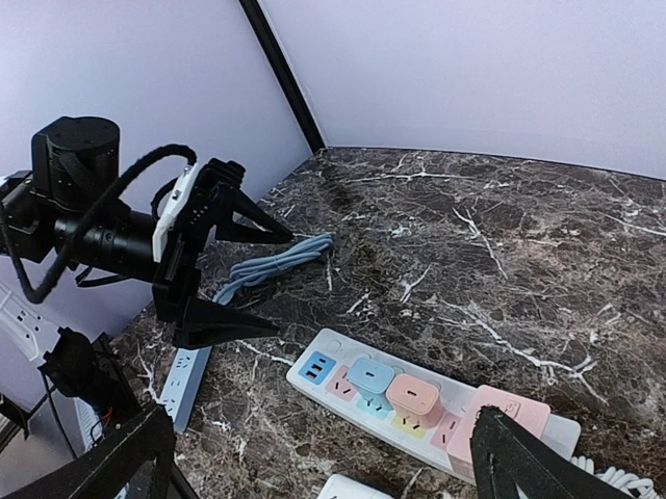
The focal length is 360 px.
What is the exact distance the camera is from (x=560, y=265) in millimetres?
372

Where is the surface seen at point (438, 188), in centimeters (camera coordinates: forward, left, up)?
(58.5, -19.8, 10.6)

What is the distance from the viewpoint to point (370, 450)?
1.015ft

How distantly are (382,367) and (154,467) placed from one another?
0.797 feet

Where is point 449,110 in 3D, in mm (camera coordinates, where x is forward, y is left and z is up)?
(627, -243, 271)

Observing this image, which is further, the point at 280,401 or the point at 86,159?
the point at 280,401

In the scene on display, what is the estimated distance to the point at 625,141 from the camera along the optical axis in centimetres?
41.4

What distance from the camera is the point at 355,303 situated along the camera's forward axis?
469 millimetres

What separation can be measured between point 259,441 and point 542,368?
31.4 cm

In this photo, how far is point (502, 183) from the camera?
0.528 m

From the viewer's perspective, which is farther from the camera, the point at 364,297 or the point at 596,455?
the point at 364,297

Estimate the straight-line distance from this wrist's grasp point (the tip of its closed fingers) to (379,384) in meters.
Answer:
0.209

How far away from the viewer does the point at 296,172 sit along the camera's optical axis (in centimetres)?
86.5

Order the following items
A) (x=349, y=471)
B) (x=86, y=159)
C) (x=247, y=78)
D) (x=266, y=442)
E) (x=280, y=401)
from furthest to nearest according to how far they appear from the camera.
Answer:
(x=247, y=78)
(x=280, y=401)
(x=266, y=442)
(x=349, y=471)
(x=86, y=159)

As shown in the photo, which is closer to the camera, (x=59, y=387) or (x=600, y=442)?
(x=600, y=442)

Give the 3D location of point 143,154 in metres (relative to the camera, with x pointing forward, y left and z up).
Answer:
(0.662, 0.376, 0.201)

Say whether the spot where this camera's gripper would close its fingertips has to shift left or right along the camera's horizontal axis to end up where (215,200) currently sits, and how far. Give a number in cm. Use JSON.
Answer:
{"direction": "left", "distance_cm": 6.5}

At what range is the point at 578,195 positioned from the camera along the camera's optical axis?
438 millimetres

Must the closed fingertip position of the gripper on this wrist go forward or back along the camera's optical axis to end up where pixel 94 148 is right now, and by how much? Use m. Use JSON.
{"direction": "forward", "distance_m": 0.106}

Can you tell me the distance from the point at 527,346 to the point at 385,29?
596 millimetres

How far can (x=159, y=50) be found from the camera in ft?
2.050

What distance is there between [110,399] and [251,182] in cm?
59.3

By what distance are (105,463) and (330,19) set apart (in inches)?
31.44

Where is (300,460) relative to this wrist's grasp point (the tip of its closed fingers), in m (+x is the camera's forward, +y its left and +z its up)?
(0.234, 0.025, -0.166)

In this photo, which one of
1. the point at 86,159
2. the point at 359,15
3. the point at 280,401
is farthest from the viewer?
the point at 359,15

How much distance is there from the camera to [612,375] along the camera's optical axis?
9.91 inches

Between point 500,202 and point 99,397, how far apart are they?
69.5cm
